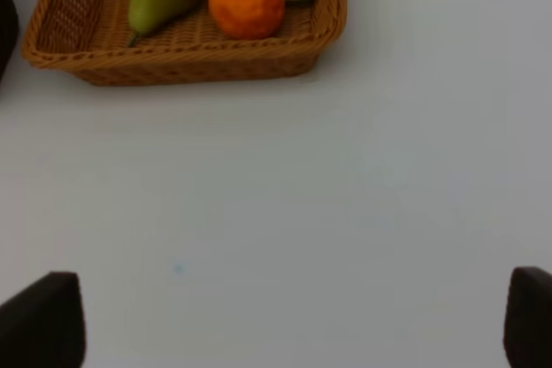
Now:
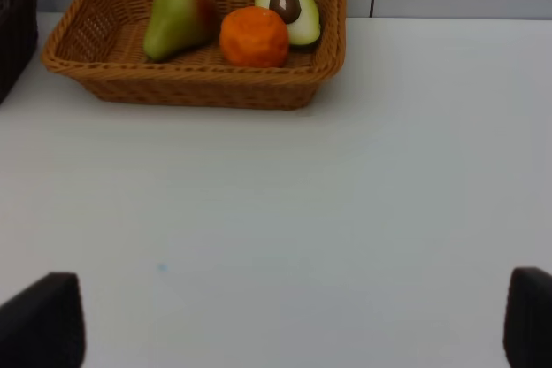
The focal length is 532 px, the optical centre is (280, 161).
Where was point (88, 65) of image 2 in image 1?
[73, 56]
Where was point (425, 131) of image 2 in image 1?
[440, 85]
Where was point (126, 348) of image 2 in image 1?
[153, 355]
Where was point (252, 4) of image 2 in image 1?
out of view
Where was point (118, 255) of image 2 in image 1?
[132, 257]
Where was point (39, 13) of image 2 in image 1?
out of view
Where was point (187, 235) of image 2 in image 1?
[199, 229]
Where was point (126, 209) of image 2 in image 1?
[135, 205]
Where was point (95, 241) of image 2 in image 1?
[107, 244]
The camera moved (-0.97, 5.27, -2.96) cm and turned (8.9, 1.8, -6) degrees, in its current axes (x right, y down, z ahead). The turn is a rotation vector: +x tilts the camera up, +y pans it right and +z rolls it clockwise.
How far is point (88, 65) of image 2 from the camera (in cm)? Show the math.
In image 1: (73, 56)
Lens distortion: small
With the camera's turn undone = (73, 56) rotated by (-8.9, -1.8, 6) degrees = (66, 117)
Shift in y = 117 - 65 = 52 px
Pixels from centre = 117 - 161 = -44 px
Depth = (focal length · move down - pixels from centre · move ahead) / shift = (532 · 5.27 - (-44) · (-2.96)) / 52 = (2803.64 - 130.24) / 52 = 2673.4 / 52 = 51.4 cm
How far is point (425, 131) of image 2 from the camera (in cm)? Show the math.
In image 1: (440, 85)
Lens distortion: small
With the camera's turn undone = (440, 85) rotated by (-8.9, -1.8, 6) degrees = (423, 184)
Shift in y = 184 - 131 = 53 px
Pixels from centre = 184 - 161 = 23 px
Depth = (focal length · move down - pixels from centre · move ahead) / shift = (532 · 5.27 - 23 · (-2.96)) / 53 = (2803.64 - (-68.08)) / 53 = 2871.72 / 53 = 54.2 cm
